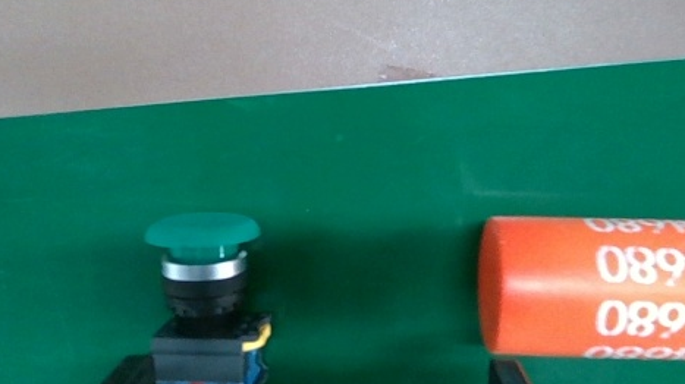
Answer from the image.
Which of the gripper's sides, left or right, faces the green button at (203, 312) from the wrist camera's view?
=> left
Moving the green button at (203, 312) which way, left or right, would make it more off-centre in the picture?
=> left
